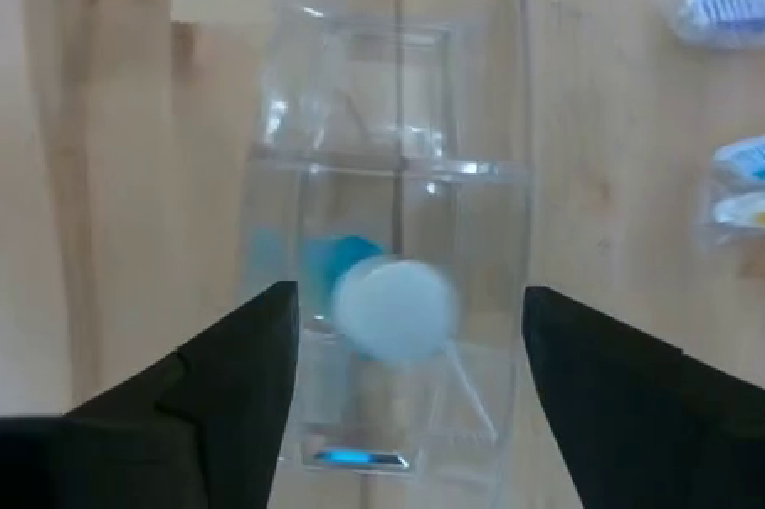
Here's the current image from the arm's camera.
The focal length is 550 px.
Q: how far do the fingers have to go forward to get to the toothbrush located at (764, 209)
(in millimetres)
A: Approx. 86 millimetres.
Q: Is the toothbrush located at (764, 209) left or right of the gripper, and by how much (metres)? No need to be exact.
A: 0.13 metres right.
